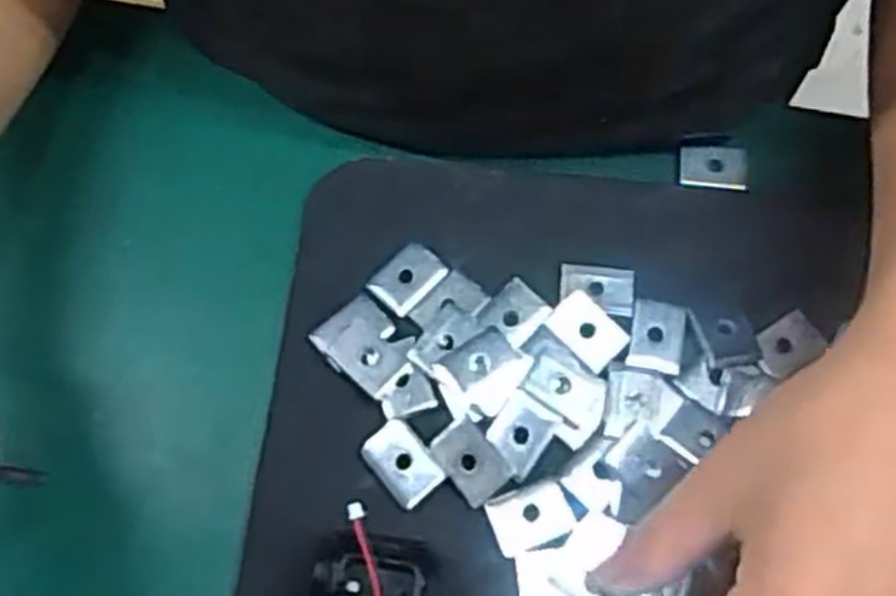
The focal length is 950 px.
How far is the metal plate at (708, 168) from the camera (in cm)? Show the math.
Endpoints: (678, 166), (748, 169)
True span ≈ 2.9 cm
Span in the image = √((748 − 678)² + (169 − 166)²) = 70 px
Depth = focal length × true span / span in the image = 950 × 2.9 / 70 = 39.4 cm
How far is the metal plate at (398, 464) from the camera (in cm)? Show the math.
Endpoints: (376, 431), (428, 495)
True span ≈ 3.0 cm
Span in the image = √((428 − 376)² + (495 − 431)²) = 82 px
Depth = focal length × true span / span in the image = 950 × 3.0 / 82 = 34.8 cm
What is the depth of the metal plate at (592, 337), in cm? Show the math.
Endpoints: (559, 303), (614, 358)
True span ≈ 3.0 cm
Span in the image = √((614 − 559)² + (358 − 303)²) = 78 px
Depth = focal length × true span / span in the image = 950 × 3.0 / 78 = 36.5 cm
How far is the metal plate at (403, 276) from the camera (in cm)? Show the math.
Endpoints: (382, 303), (433, 253)
True span ≈ 2.8 cm
Span in the image = √((433 − 382)² + (303 − 253)²) = 71 px
Depth = focal length × true span / span in the image = 950 × 2.8 / 71 = 37.5 cm
